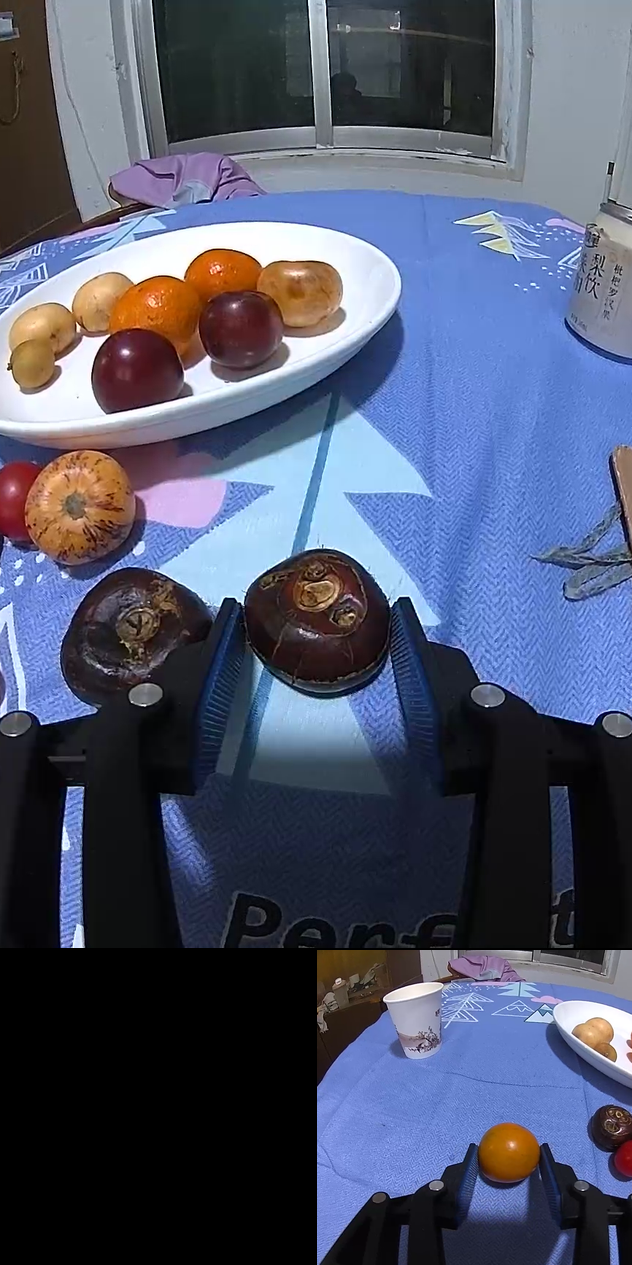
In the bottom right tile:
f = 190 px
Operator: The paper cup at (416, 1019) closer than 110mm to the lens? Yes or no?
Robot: no
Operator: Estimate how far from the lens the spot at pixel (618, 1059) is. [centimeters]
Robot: The depth is 19.9cm.
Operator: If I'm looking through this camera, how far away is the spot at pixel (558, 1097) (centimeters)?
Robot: 17.3cm from the camera.
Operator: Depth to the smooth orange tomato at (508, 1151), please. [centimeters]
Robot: 10.3cm, roughly.
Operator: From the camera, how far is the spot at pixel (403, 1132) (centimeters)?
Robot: Around 15.9cm.
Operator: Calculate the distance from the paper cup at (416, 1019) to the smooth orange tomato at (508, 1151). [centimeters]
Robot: Around 17.2cm, point to point.
